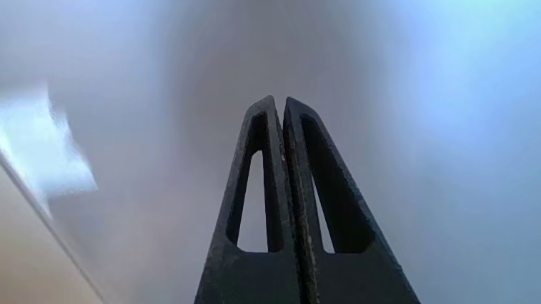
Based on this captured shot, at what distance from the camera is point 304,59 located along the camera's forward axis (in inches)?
11.25

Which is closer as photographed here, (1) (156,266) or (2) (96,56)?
(2) (96,56)

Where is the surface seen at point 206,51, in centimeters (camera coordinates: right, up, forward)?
(-4.0, 6.2, 28.4)

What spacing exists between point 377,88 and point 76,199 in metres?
0.25

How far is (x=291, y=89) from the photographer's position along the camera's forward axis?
300mm

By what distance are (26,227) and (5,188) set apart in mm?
45

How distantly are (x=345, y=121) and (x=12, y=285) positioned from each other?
1.207 ft

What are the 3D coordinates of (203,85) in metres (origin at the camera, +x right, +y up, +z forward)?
(-0.044, 0.043, 0.300)

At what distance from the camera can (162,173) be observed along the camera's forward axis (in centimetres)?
34.6

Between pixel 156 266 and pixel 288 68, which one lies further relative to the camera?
pixel 156 266

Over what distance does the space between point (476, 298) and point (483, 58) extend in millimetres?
197

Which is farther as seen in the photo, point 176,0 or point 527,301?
point 527,301

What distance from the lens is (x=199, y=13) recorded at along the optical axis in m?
0.27

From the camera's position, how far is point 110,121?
0.32 metres

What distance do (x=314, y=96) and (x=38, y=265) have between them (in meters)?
0.31

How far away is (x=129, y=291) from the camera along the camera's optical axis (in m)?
0.44

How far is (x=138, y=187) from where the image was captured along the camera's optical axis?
0.36 meters

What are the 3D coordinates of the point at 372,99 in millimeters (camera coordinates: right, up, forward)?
(64, 33, 300)

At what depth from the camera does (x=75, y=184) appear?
1.194 ft

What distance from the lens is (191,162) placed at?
0.34 m

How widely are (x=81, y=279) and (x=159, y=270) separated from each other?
0.09 meters
